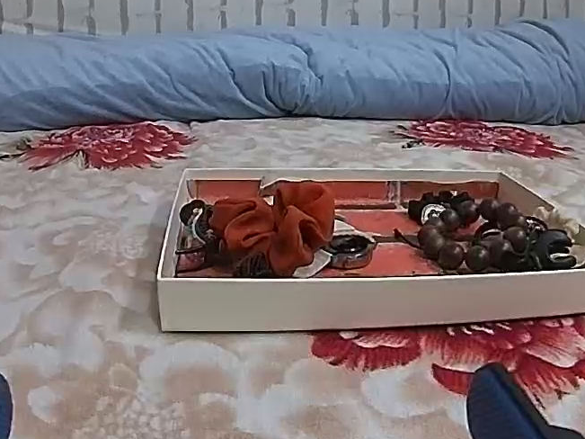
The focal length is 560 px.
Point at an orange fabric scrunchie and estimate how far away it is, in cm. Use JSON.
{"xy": [293, 225], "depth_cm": 35.2}
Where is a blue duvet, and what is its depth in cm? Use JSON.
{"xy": [523, 71], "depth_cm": 92.2}
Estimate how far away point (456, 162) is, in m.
0.66
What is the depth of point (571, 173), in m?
0.61
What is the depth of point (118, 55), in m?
0.93
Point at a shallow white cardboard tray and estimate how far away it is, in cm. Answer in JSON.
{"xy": [189, 302], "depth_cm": 31.5}
